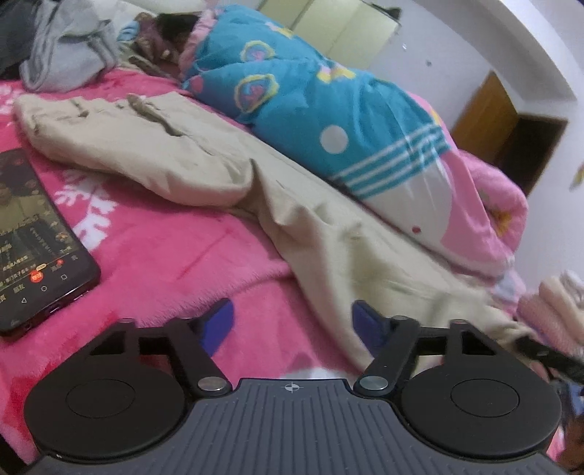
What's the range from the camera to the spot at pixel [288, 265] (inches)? 8.4 inches
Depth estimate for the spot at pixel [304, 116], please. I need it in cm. 54.9 centimetres
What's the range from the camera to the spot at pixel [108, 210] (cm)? 16.5 centimetres
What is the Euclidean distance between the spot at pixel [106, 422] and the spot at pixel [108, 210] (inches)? 6.5 inches
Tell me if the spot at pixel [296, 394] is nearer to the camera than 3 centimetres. no
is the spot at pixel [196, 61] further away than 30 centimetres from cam yes
